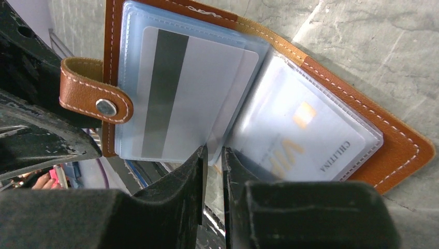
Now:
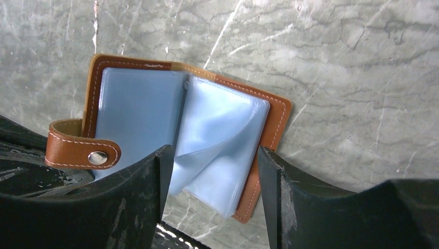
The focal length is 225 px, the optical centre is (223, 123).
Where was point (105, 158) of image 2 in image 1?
moved
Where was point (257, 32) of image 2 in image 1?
out of view
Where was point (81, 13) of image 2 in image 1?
out of view
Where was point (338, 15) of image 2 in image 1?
out of view
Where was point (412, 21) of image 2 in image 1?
out of view
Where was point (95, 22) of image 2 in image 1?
out of view
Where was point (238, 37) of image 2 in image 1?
out of view
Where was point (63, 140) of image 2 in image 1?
moved
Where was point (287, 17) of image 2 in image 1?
out of view
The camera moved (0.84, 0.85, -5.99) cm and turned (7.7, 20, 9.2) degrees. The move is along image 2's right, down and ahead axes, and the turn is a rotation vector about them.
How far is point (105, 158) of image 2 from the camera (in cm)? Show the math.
Same point in image 1: it moved, so can't triangulate
Depth ~ 12.7 cm
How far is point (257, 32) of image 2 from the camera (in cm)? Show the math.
Same point in image 1: out of view, so can't triangulate
Depth ~ 14.8 cm
